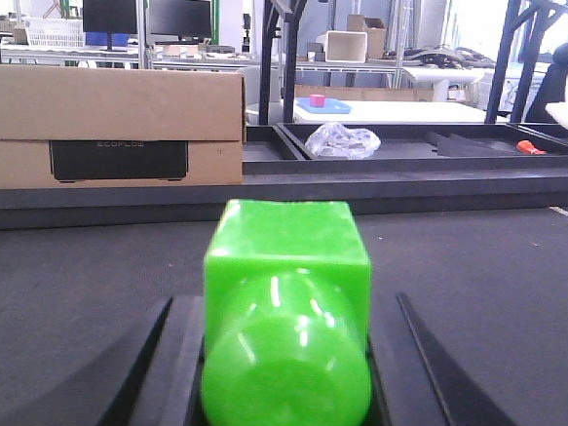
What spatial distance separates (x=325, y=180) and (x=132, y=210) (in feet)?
1.507

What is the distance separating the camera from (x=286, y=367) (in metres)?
0.079

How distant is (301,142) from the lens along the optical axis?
176.5cm

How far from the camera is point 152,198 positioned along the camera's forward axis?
0.875 meters

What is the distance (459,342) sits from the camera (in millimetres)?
644

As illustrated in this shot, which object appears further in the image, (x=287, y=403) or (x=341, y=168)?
(x=341, y=168)

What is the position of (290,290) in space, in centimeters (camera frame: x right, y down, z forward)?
(0.1, 1.4, 8.5)

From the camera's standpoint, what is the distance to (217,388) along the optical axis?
81mm

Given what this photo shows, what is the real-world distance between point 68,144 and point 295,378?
85.4cm

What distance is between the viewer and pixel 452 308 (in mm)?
714

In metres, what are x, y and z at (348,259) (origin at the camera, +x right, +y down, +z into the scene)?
(0.012, 0.009, 0.090)

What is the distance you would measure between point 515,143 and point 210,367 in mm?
2043

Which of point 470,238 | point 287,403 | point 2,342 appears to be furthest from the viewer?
point 470,238

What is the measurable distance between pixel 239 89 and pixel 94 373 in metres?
0.827

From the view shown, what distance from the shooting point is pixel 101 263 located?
2.503ft

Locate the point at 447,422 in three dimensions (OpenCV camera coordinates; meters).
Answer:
(0.024, 0.031, 0.074)

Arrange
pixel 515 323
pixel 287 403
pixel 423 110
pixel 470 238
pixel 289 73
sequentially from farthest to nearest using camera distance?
pixel 423 110
pixel 289 73
pixel 470 238
pixel 515 323
pixel 287 403

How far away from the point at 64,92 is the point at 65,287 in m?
0.331

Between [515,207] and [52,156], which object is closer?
[52,156]

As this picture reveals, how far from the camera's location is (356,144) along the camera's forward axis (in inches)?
65.58

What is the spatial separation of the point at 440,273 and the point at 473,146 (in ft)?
3.088

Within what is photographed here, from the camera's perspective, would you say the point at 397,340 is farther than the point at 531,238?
No

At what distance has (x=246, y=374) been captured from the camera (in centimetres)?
7.9
